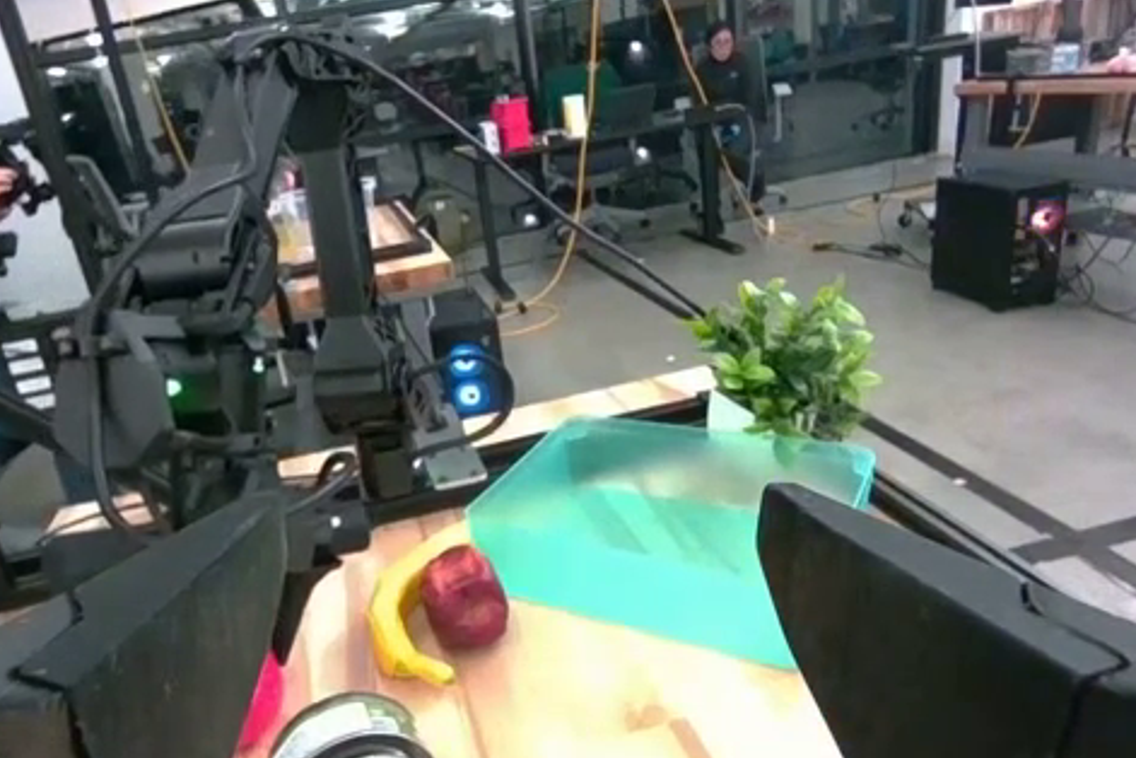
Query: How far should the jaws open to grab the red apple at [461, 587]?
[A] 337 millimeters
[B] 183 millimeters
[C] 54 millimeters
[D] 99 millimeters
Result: [C] 54 millimeters
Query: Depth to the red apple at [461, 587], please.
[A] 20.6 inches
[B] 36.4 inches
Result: [A] 20.6 inches
